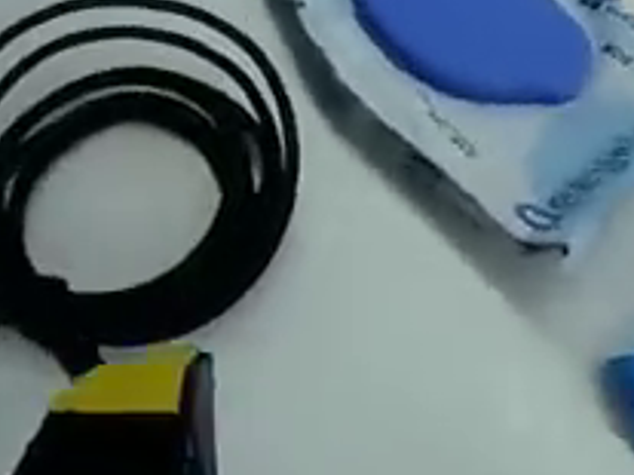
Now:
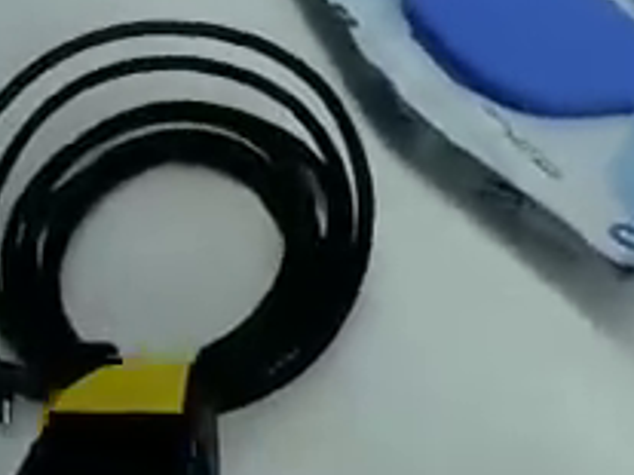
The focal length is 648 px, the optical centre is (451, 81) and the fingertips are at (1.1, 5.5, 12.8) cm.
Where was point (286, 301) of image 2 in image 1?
[217, 248]
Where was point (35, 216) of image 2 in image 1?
[4, 166]
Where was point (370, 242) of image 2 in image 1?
[293, 198]
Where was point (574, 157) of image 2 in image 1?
[492, 140]
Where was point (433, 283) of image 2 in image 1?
[353, 244]
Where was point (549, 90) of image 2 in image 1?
[478, 77]
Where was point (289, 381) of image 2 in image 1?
[214, 318]
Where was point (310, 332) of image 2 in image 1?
[236, 275]
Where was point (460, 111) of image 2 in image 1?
[393, 92]
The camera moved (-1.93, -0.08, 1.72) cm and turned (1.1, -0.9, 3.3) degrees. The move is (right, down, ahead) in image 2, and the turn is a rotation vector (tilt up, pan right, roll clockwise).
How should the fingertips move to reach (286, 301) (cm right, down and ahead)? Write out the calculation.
Same point in image 1: (217, 248)
Lens distortion: too large to triangulate
Depth: about 15.1 cm
Right of the camera: about -4.1 cm
Down from the camera: about 5.5 cm
From the fingertips = (right, down, depth) - fingertips = (-4.1, 5.5, 15.1) - (1.1, 5.5, 12.8) = (-5.2, 0.0, 2.3) cm
If I closed now, would that point be between the fingertips? no
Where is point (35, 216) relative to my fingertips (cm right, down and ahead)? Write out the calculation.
Same point in image 1: (4, 166)
Lens distortion: too large to triangulate
Depth: about 15.8 cm
Right of the camera: about -12.2 cm
Down from the camera: about 3.9 cm
From the fingertips = (right, down, depth) - fingertips = (-12.2, 3.9, 15.8) - (1.1, 5.5, 12.8) = (-13.3, -1.6, 3.0) cm
If I closed now, would that point be between the fingertips? no
